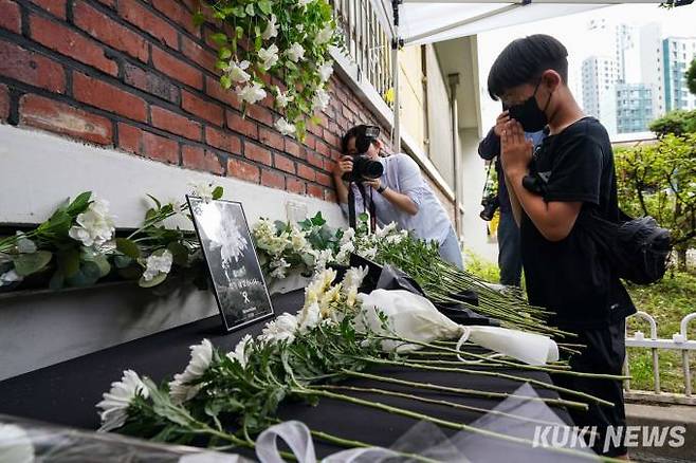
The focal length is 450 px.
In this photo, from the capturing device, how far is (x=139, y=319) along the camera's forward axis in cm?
116

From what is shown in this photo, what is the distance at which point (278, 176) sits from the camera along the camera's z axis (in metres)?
2.08

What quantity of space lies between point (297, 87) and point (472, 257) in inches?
248

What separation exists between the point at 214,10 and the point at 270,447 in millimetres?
1459

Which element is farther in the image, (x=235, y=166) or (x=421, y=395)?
(x=235, y=166)

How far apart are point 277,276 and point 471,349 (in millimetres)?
902

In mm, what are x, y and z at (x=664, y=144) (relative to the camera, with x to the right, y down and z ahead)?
(3943, -1086, 5613)

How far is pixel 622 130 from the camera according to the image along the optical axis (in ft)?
45.4

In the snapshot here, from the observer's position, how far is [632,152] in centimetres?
581

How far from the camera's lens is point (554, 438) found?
502mm

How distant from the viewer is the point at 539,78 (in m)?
1.49

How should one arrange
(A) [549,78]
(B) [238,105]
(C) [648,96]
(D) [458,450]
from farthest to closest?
(C) [648,96] > (B) [238,105] > (A) [549,78] > (D) [458,450]

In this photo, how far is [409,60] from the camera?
6.53 meters

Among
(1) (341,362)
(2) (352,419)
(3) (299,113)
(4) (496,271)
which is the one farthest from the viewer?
(4) (496,271)

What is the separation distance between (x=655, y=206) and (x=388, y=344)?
6254 mm

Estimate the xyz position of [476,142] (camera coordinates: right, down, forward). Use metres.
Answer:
(4.73, -3.29, 16.61)

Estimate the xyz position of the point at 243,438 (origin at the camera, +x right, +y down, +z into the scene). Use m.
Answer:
(-0.12, 0.23, 0.51)

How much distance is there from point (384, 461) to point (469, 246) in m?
14.5

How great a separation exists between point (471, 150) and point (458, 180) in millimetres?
3603

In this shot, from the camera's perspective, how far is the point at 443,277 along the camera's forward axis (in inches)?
68.0

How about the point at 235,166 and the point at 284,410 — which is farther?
the point at 235,166

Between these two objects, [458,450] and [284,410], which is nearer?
[458,450]

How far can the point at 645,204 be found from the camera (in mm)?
5816
